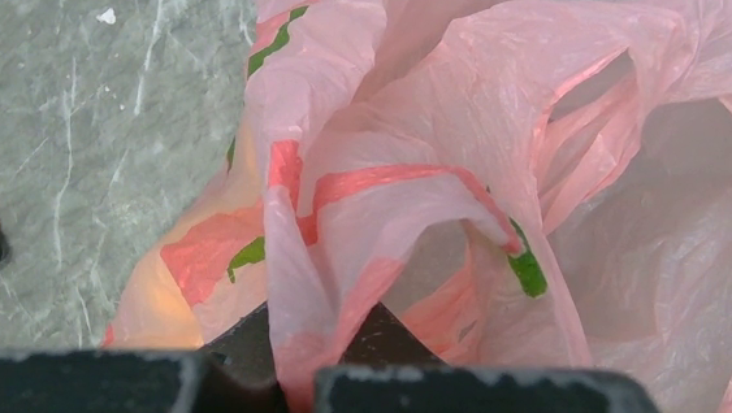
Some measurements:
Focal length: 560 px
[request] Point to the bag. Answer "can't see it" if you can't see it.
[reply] (537, 137)
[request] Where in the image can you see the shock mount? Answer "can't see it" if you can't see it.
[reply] can't see it
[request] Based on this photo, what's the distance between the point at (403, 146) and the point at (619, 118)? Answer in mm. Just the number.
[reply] 59
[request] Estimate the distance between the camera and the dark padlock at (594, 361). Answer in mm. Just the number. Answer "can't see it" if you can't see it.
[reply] can't see it
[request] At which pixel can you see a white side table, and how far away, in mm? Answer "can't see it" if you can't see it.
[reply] can't see it
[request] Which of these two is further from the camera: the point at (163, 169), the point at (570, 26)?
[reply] point at (163, 169)
